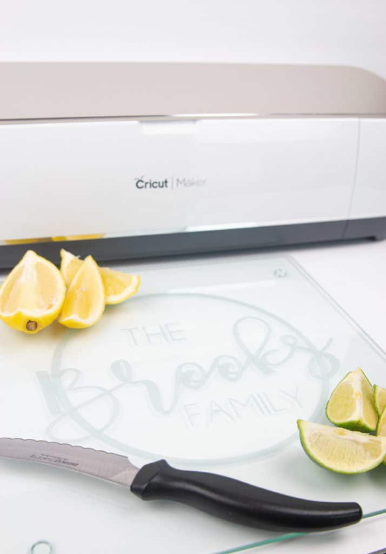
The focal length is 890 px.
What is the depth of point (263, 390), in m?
0.578
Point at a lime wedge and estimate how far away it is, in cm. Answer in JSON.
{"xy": [340, 448], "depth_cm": 51.3}
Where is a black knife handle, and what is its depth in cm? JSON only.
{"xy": [240, 500], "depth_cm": 47.3}
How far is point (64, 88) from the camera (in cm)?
70.7
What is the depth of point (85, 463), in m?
0.503
